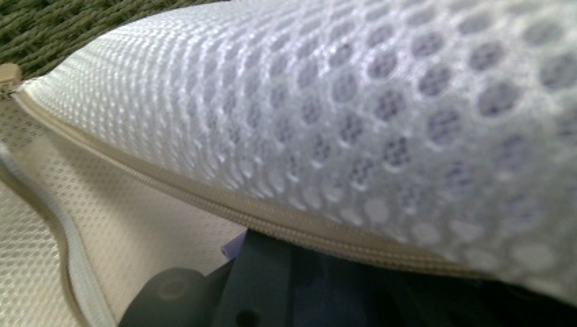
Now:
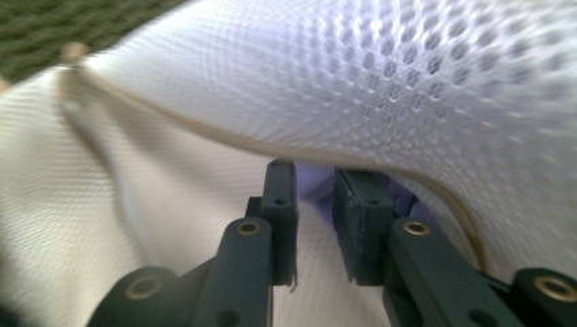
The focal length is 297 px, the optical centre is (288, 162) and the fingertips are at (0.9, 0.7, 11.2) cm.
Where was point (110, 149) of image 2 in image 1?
[62, 195]
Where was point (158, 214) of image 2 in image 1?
[120, 288]
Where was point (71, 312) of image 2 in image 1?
out of view
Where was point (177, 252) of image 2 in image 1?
out of view
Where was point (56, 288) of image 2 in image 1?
out of view
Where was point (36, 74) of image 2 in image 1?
out of view
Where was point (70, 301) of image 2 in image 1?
out of view
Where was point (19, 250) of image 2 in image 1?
out of view
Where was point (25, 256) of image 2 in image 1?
out of view
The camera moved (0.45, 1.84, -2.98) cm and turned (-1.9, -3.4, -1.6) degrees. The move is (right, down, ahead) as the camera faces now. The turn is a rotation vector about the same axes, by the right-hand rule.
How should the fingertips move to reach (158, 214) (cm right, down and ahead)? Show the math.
In image 1: (120, 288)
Lens distortion: small
Without the rotation = (120, 288) rotated by (1.9, 3.4, 1.6) degrees = (141, 269)
Shift in y = 269 - 214 = 55 px
Pixels from centre = 269 - 162 = 107 px
Depth = (focal length · move down - pixels from centre · move ahead) / shift = (297 · 1.84 - 107 · (-2.98)) / 55 = (546.48 - (-318.86)) / 55 = 865.34 / 55 = 15.7 cm
Right of the camera = (x - centre x) · depth / focal length = (158 - 288) · 15.7 / 297 = -6.9 cm
Down from the camera = (y - centre y) · depth / focal length = (214 - 162) · 15.7 / 297 = 2.7 cm
From the fingertips = (right, down, depth) - fingertips = (-6.9, 2.7, 15.7) - (0.9, 0.7, 11.2) = (-7.8, 2.0, 4.5) cm
Would closing now pinch that exact spot? no
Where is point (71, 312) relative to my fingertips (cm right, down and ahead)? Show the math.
In image 1: out of view, so can't triangulate
Depth ≈ 13.8 cm
Right of the camera = (x - centre x) · depth / focal length = (71 - 288) · 13.8 / 297 = -10.1 cm
Down from the camera = (y - centre y) · depth / focal length = (312 - 162) · 13.8 / 297 = 7.0 cm
From the fingertips = (right, down, depth) - fingertips = (-10.1, 7.0, 13.8) - (0.9, 0.7, 11.2) = (-11.0, 6.3, 2.6) cm
Would closing now pinch that exact spot? no
